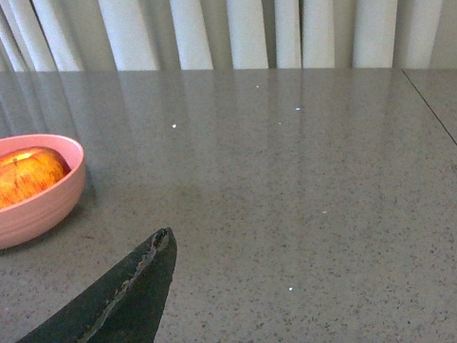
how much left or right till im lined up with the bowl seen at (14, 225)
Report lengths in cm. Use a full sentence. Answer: The lateral offset of the bowl seen at (14, 225) from the gripper fingertips is 21.5 centimetres left.
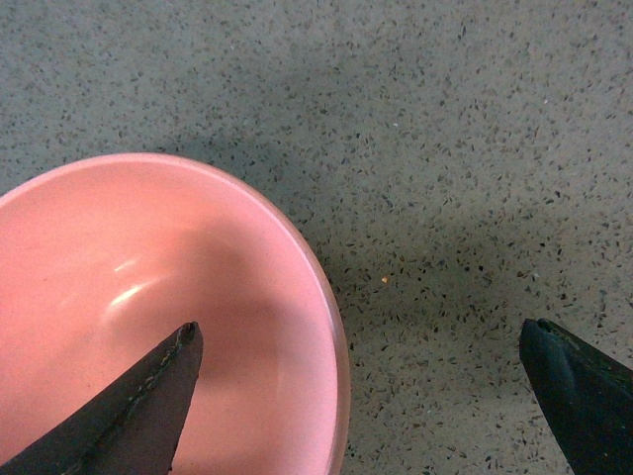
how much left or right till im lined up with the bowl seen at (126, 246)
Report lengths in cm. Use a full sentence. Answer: The lateral offset of the bowl seen at (126, 246) from the gripper fingertips is 8.2 centimetres left.
